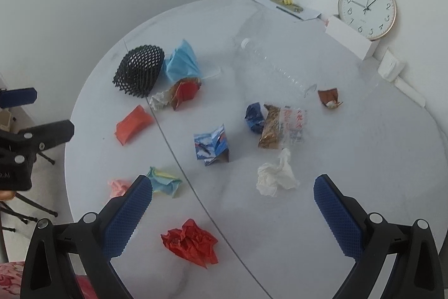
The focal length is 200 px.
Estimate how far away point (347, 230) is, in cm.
6.9
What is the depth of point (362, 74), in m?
0.516
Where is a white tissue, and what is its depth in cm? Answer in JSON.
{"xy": [272, 177], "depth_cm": 29.1}
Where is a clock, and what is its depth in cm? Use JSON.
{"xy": [367, 6], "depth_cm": 49.3}
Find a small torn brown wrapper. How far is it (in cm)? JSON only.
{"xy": [328, 97], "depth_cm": 41.9}
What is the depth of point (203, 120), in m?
0.383
